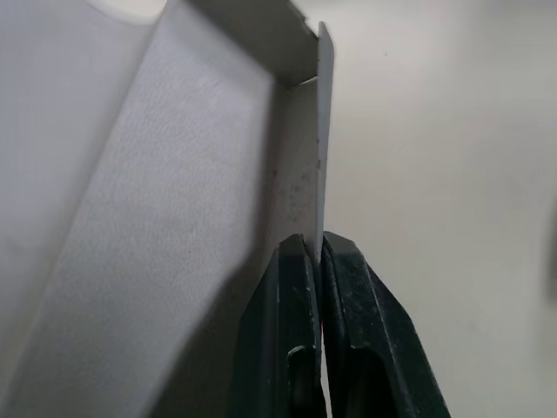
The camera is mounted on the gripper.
What distance separates the spot at (70, 253) from the camera?
A) 12.0 centimetres B) 4.8 centimetres C) 7.6 centimetres D) 3.1 centimetres
-> C
Give me the depth of the spot at (281, 163).
A) 2.0 centimetres B) 3.7 centimetres C) 12.2 centimetres D) 6.7 centimetres
-> C
What's the camera depth reading for the spot at (257, 107)?
A) 12.7 centimetres B) 24.8 centimetres C) 3.3 centimetres D) 6.5 centimetres
-> A
When you look at this photo, can you tell me which of the two, the spot at (248, 120) or the spot at (219, 317), is positioned farther away from the camera that took it?
A) the spot at (248, 120) B) the spot at (219, 317)
-> A
What's the depth to the spot at (175, 283)?
A) 4.5 centimetres B) 8.7 centimetres C) 2.3 centimetres
-> B
Please report the distance between the lens and the spot at (315, 237).
A) 27.1 centimetres B) 4.6 centimetres C) 15.0 centimetres D) 8.3 centimetres
-> D
